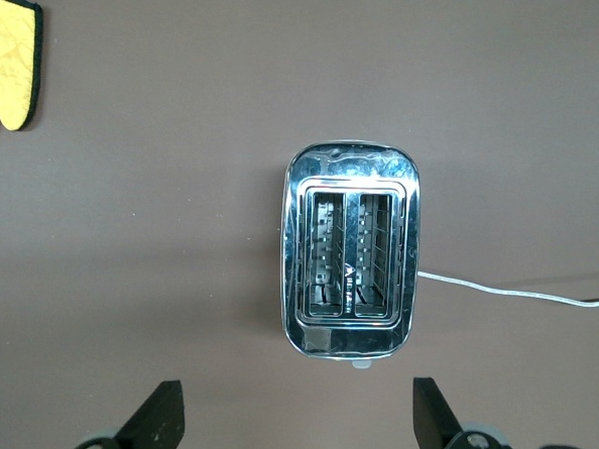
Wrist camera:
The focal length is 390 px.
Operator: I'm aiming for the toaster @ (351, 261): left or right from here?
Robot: Should be right.
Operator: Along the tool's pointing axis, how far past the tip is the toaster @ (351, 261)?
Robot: The toaster @ (351, 261) is 280 millimeters ahead.
